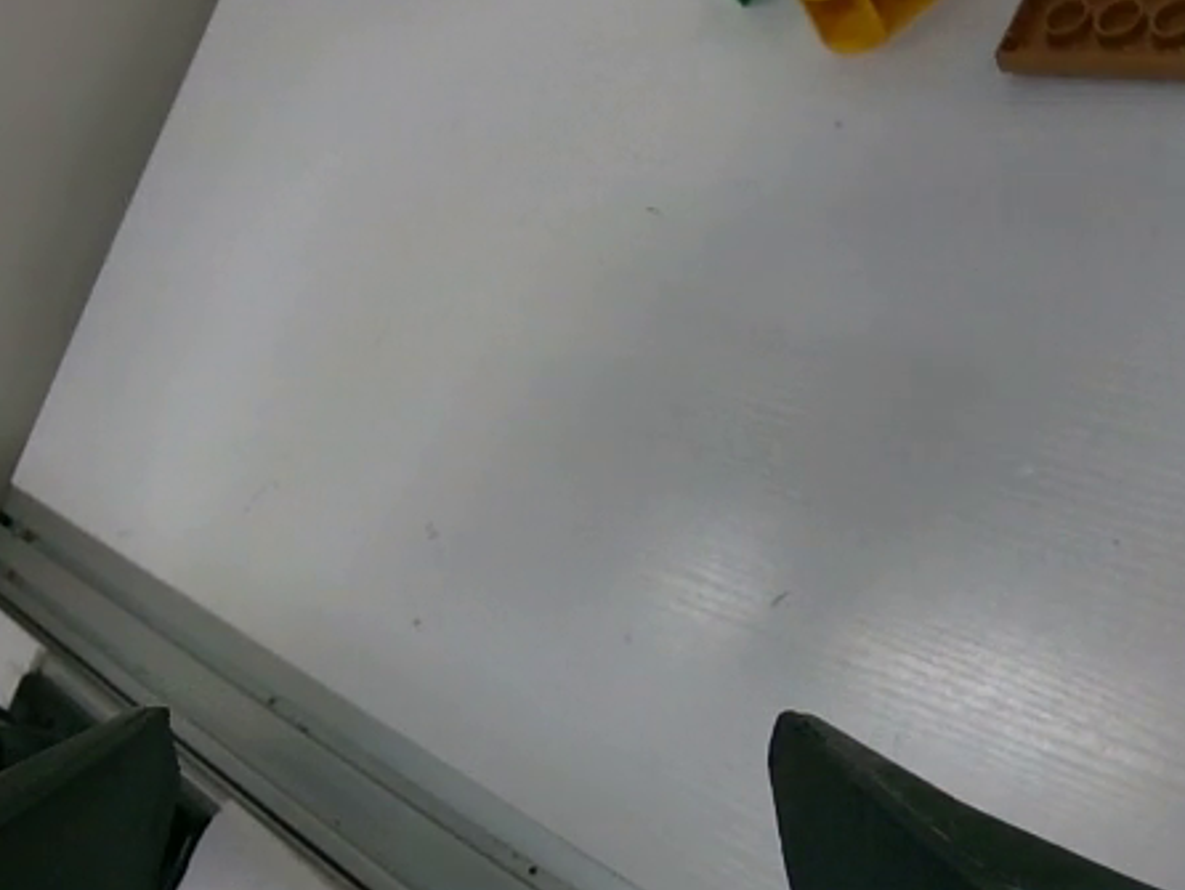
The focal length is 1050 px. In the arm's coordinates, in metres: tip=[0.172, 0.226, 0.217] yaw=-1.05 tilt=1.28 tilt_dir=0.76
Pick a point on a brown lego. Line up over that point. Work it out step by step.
Brown lego: pixel (1085, 25)
Spot straight below the gripper: (923, 850)
Gap right in the picture ≈ 0.084 m
Gap up in the picture ≈ 0.246 m
Picture right, in the arm's axes = (cos(yaw), sin(yaw)) = (cos(-1.05), sin(-1.05)) = (0.498, -0.867)
Picture up, in the arm's axes = (-sin(yaw), cos(yaw)) = (0.867, 0.498)
Move = gap right · picture right + gap up · picture up = 0.084 · (0.498, -0.867) + 0.246 · (0.867, 0.498) = (0.255, 0.050) m
New position = tip + move = (0.172, 0.226) + (0.255, 0.050) = (0.427, 0.276) m
Length of the move = √(0.255² + 0.050²) = 0.260 m
Lined up before moving (within 0.02 m)? 0.260 ≥ 0.02, so no
